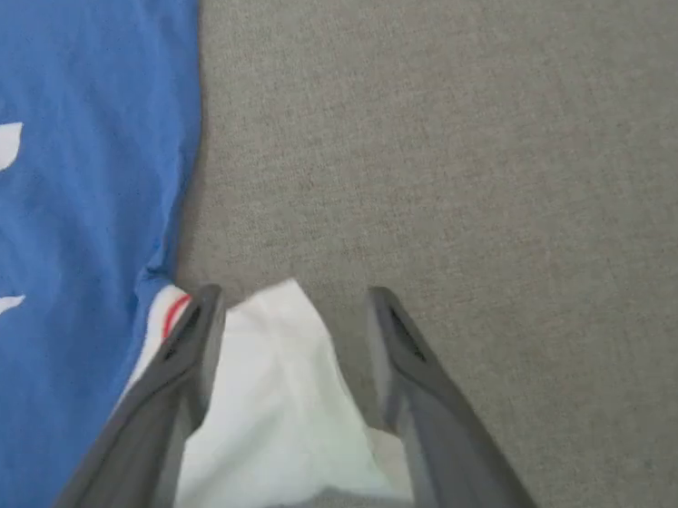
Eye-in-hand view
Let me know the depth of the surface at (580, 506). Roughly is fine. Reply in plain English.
The surface at (580, 506) sits about 152 millimeters away.
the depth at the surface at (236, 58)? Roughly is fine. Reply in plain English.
It's roughly 224 millimeters from the lens.
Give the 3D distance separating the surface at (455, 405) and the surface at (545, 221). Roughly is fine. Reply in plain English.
Looks like 126 millimeters.
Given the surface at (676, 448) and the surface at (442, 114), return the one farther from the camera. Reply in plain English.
The surface at (442, 114), by depth.
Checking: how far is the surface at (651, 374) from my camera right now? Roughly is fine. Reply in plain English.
Close to 161 millimeters.
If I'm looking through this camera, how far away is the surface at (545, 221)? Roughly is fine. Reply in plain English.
Close to 181 millimeters.
